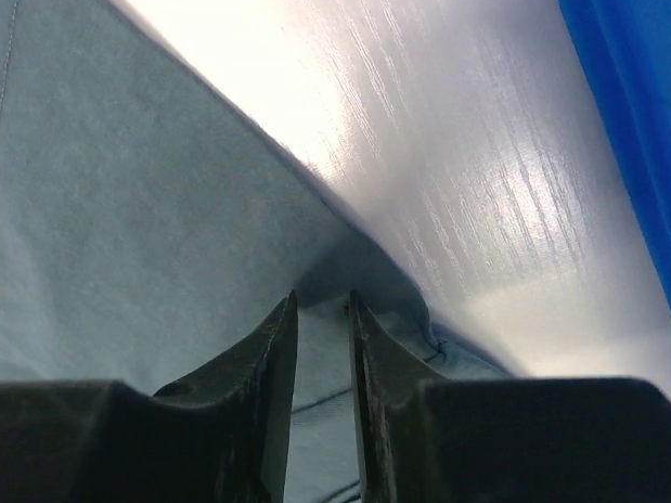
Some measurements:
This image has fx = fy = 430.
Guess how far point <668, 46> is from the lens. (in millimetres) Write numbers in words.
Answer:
one hundred millimetres
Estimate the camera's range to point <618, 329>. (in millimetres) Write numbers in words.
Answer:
one hundred thirty-nine millimetres
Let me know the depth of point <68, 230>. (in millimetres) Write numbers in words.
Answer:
one hundred sixty millimetres
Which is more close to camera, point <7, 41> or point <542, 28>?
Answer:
point <542, 28>
